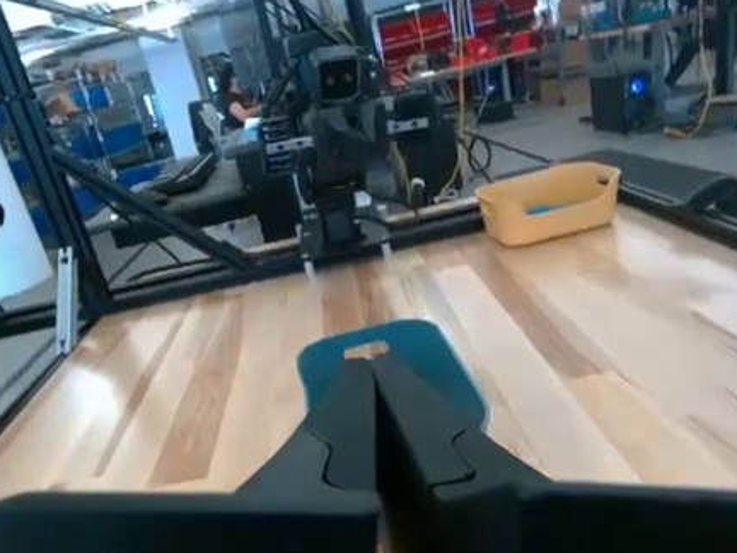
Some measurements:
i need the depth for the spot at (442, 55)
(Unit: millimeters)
About 4518 mm.

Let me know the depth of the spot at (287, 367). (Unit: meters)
About 0.514 m.

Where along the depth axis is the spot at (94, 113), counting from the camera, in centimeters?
About 388.1 cm.

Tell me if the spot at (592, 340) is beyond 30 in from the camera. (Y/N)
N.

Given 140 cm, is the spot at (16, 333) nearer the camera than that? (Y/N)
Y.

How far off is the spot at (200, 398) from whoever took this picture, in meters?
About 0.488 m.

